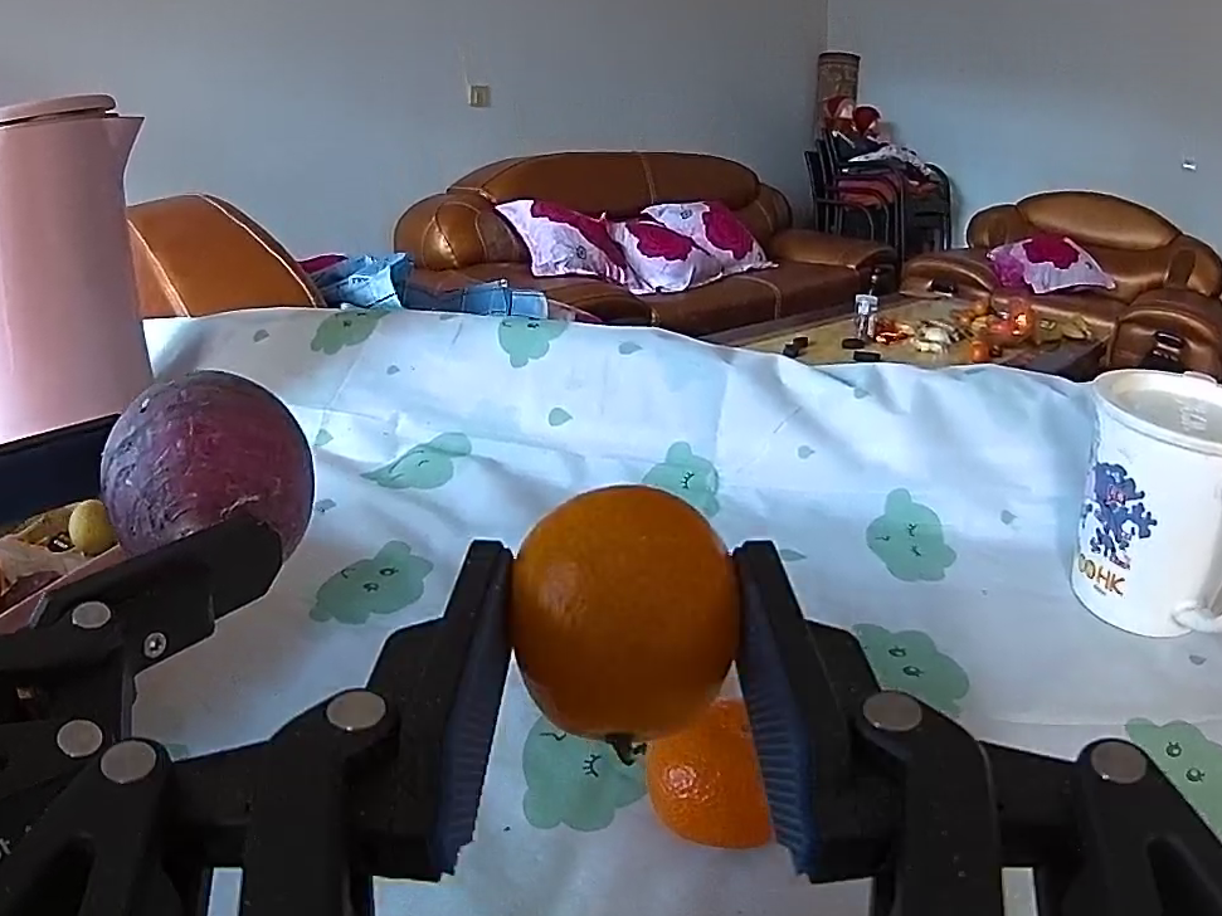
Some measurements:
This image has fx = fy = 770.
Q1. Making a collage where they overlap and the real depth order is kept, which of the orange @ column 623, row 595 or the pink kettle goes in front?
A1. the orange

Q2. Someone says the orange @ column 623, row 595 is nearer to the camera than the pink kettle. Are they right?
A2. yes

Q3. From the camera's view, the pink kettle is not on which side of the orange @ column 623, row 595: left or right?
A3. right

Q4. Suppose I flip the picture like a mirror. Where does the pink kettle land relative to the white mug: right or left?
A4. right

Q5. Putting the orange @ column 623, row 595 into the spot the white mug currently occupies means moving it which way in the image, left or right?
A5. right

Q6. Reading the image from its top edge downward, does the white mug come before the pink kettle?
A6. no

